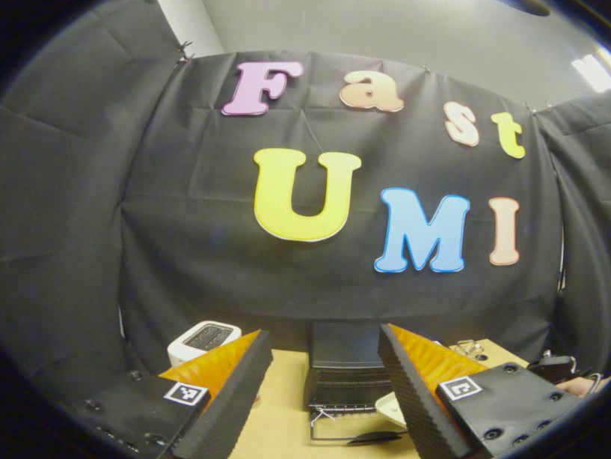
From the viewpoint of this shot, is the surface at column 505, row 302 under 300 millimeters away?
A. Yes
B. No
B
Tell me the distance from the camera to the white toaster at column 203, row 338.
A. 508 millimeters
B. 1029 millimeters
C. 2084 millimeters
A
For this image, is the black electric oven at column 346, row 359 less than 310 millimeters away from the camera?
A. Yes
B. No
B
